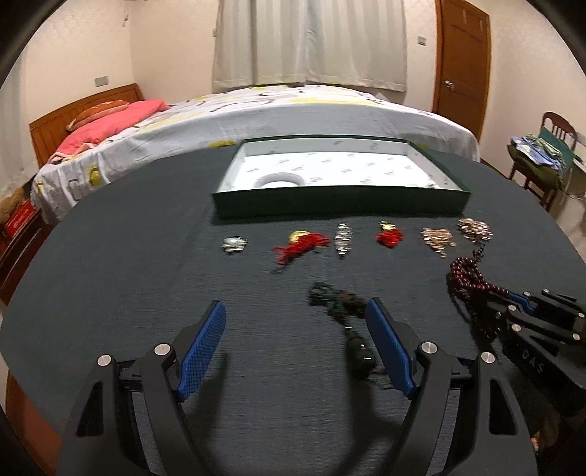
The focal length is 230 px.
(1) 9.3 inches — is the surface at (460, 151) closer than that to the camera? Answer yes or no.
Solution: no
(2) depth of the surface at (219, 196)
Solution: It's roughly 9 inches from the lens.
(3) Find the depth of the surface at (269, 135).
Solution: 21 inches from the camera.
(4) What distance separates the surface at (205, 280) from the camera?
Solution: It's roughly 7 inches from the lens.
